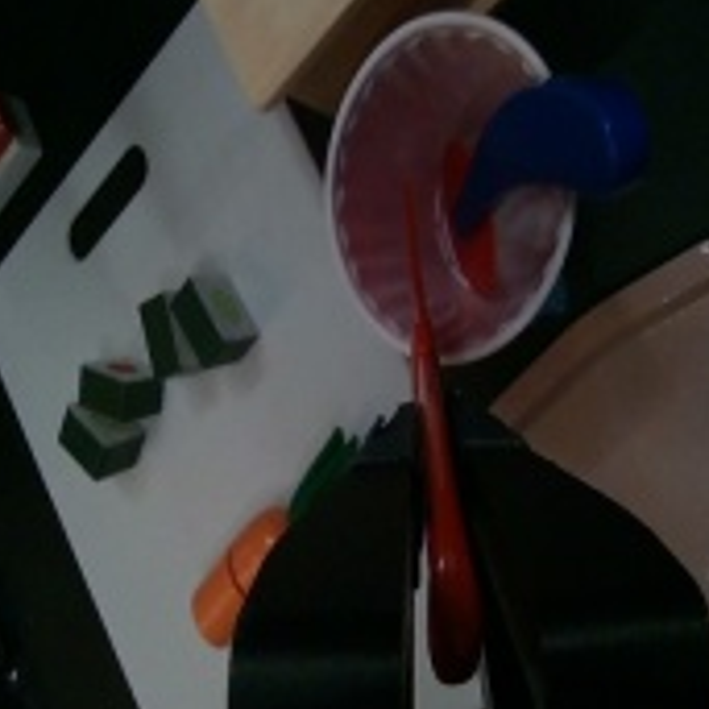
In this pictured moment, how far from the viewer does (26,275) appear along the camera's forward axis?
0.47 m

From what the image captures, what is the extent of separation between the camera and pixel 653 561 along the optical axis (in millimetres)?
76

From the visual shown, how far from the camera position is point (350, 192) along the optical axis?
0.26 m

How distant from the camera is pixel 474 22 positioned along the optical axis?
0.23 m

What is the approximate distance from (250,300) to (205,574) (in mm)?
136

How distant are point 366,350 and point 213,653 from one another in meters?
0.18

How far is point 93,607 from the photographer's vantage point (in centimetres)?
46.8

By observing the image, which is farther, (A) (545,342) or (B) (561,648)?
(A) (545,342)

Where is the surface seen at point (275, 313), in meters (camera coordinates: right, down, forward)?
(-0.046, -0.018, 0.390)

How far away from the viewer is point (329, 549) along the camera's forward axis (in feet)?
0.28

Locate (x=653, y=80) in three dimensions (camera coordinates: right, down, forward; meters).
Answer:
(0.143, -0.098, 0.301)

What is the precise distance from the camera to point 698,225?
29.5 centimetres

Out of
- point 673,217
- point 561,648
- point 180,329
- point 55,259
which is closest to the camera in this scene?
point 561,648

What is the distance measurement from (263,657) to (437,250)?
256mm

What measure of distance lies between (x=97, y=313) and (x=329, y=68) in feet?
0.80

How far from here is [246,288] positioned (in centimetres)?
39.7

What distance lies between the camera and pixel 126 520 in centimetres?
44.9

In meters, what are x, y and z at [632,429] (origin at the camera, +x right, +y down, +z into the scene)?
(0.138, 0.028, 0.313)

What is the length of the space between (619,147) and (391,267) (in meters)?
0.13

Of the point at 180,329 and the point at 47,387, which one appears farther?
the point at 47,387

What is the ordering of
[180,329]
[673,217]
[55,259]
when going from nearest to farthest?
[673,217] < [180,329] < [55,259]
